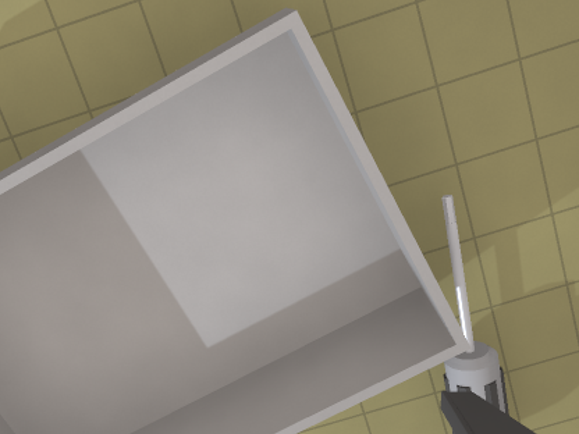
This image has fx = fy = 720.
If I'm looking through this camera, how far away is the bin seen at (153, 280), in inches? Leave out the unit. 10.7
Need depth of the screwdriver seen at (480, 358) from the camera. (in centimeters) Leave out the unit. 27.4
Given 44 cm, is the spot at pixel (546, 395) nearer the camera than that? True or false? true
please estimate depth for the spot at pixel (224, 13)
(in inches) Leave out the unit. 9.8
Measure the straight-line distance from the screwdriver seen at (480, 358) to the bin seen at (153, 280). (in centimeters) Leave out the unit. 12.7
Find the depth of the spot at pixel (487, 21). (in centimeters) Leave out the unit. 25.5
